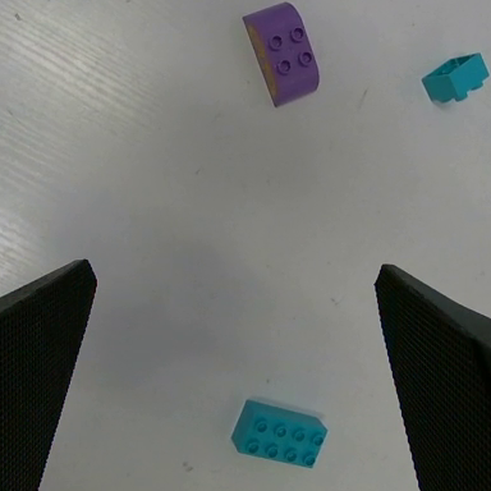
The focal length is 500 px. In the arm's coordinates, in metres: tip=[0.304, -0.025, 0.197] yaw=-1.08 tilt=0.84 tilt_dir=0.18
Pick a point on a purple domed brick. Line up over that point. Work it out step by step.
Purple domed brick: at (287, 54)
Where the gripper would land: (153, 211)
Gap right in the picture: about 0.082 m
Gap up in the picture: about 0.101 m
Picture right, in the arm's axes = (cos(yaw), sin(yaw)) = (cos(-1.08), sin(-1.08)) = (0.471, -0.882)
Picture up, in the arm's axes = (-sin(yaw), cos(yaw)) = (0.882, 0.471)
Move = gap right * picture right + gap up * picture up = 0.082 * (0.471, -0.882) + 0.101 * (0.882, 0.471) = (0.128, -0.025) m
Goal = tip + move = (0.304, -0.025) + (0.128, -0.025) = (0.432, -0.050) m
Distance to move = sqrt(0.128^2 + (-0.025)^2) = 0.130 m
Already lined up (within 0.02 m)? 0.130 >= 0.02, so no
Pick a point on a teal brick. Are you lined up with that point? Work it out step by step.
Teal brick: at (280, 430)
Where the gripper would land: (153, 211)
Gap right in the picture: about 0.086 m
Gap up in the picture: about -0.158 m
Picture right, in the arm's axes = (cos(yaw), sin(yaw)) = (cos(-1.08), sin(-1.08)) = (0.471, -0.882)
Picture up, in the arm's axes = (-sin(yaw), cos(yaw)) = (0.882, 0.471)
Move = gap right * picture right + gap up * picture up = 0.086 * (0.471, -0.882) + (-0.158) * (0.882, 0.471) = (-0.099, -0.150) m
Goal = tip + move = (0.304, -0.025) + (-0.099, -0.150) = (0.205, -0.175) m
Distance to move = sqrt((-0.099)^2 + (-0.150)^2) = 0.180 m
Lined up (within 0.02 m)? 0.180 >= 0.02, so no
